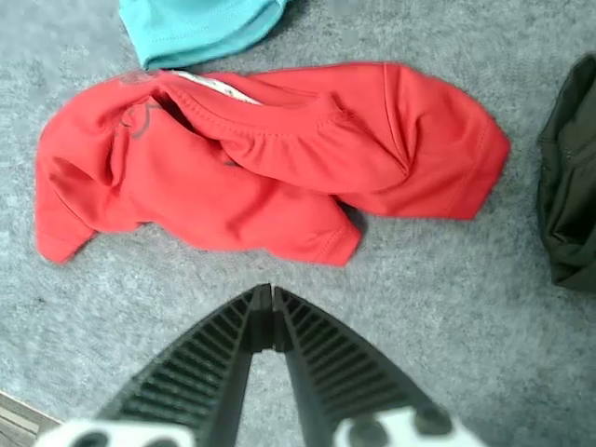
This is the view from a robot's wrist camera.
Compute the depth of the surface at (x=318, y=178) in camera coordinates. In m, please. 0.23 m
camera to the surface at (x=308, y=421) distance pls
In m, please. 0.09 m
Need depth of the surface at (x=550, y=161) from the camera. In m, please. 0.23 m
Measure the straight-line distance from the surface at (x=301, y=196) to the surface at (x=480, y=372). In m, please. 0.15 m
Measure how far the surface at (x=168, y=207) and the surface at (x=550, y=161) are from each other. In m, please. 0.22 m
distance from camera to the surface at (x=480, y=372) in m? 0.25 m
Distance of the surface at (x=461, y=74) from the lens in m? 0.25 m
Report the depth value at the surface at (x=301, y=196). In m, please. 0.24 m
